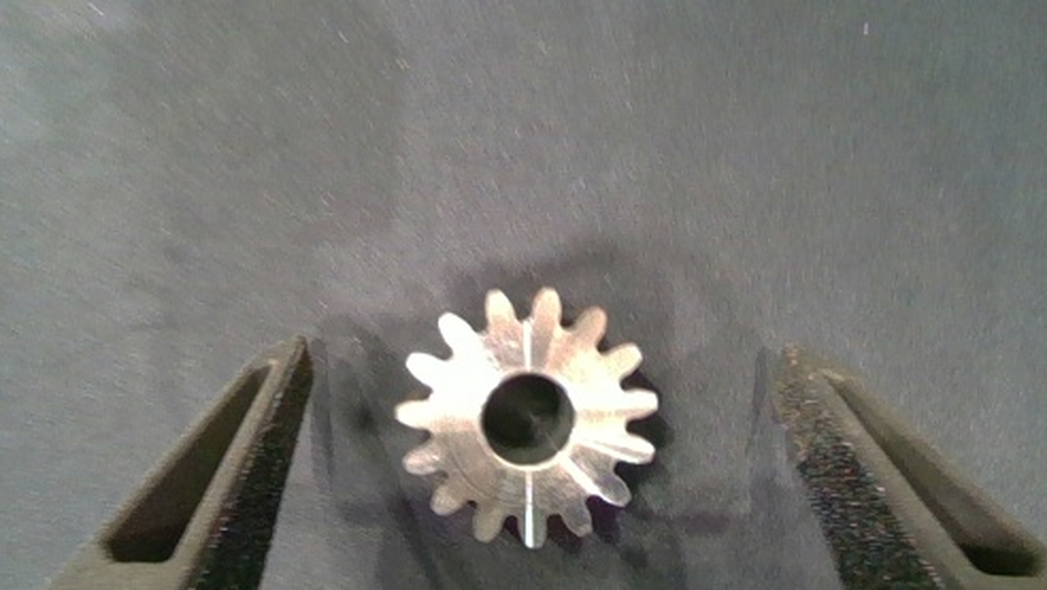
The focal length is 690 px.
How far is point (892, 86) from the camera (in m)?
0.136
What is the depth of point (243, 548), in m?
0.089
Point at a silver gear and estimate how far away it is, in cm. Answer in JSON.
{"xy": [524, 414], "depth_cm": 12.7}
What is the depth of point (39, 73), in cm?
13.2
